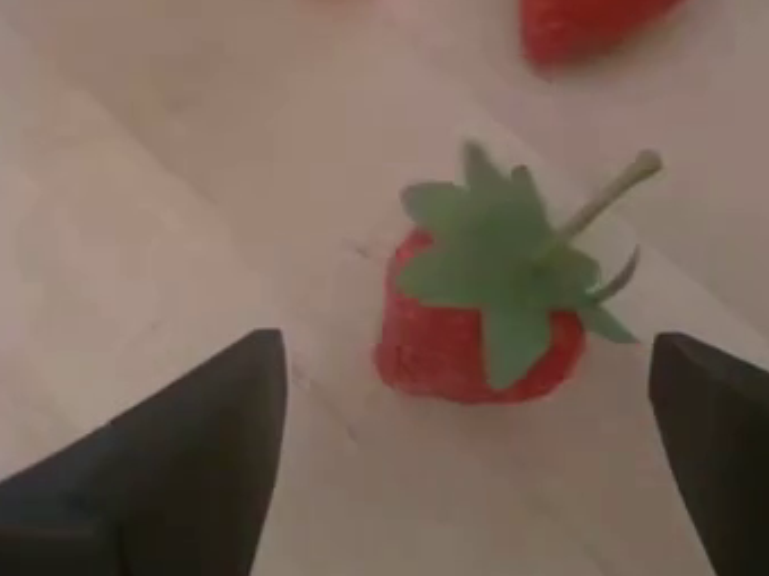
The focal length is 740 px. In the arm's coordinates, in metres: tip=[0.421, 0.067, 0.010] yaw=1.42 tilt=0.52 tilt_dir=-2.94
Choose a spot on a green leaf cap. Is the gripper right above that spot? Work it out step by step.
Green leaf cap: pixel (500, 267)
Going straight down, the gripper lands at: (486, 367)
Gap right in the image ≈ 0.003 m
Gap up in the image ≈ 0.015 m
Image right, in the arm's axes = (cos(yaw), sin(yaw)) = (cos(1.42), sin(1.42)) = (0.150, 0.989)
Image up, in the arm's axes = (-sin(yaw), cos(yaw)) = (-0.989, 0.150)
Move = gap right × image right + gap up × image up = 0.003 × (0.150, 0.989) + 0.015 × (-0.989, 0.150) = (-0.014, 0.005) m
Goal = tip + move = (0.421, 0.067) + (-0.014, 0.005) = (0.407, 0.072) m
Distance to move = √((-0.014)² + 0.005²) = 0.015 m
Lined up (within 0.02 m)? 0.015 < 0.02, so yes
